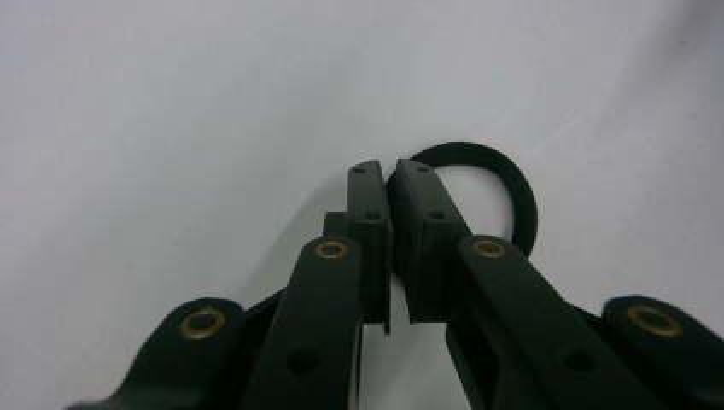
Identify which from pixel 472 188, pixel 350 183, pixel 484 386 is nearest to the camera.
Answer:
pixel 484 386

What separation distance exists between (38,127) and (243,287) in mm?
83

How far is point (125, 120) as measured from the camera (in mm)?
117

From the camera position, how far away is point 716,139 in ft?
0.422

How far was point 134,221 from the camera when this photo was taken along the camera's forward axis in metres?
0.109

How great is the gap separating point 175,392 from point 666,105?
0.551ft

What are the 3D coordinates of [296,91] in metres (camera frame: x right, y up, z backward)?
(-0.022, 0.038, -0.124)

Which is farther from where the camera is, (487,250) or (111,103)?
(111,103)

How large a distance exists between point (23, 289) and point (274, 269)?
0.069m

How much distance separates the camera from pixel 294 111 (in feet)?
0.399

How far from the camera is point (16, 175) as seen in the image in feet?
0.363

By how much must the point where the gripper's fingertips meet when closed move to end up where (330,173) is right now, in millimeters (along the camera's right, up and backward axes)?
(-20, 12, -5)

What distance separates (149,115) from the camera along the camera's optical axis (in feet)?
0.388

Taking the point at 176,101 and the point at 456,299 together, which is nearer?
the point at 456,299

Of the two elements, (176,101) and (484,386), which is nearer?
(484,386)

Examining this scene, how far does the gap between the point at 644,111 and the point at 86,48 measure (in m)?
0.193

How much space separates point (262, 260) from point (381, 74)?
0.241 ft

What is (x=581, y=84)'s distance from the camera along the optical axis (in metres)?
0.131

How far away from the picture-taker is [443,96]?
127 millimetres

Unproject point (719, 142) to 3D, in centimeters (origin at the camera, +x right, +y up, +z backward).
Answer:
(12.5, 2.2, -12.8)

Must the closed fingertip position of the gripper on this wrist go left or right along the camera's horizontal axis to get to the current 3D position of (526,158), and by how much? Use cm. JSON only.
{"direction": "right", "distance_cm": 4.5}

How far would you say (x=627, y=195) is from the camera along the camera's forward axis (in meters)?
0.121

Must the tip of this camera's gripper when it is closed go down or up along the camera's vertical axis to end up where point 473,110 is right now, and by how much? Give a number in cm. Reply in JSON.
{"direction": "up", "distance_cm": 3.4}

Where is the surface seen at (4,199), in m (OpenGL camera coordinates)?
(-0.105, 0.002, -0.109)

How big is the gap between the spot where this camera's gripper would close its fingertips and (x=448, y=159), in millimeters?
26

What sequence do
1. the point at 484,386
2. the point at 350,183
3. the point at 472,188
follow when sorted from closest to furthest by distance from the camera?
1. the point at 484,386
2. the point at 350,183
3. the point at 472,188

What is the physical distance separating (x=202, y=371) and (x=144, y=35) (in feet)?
0.401
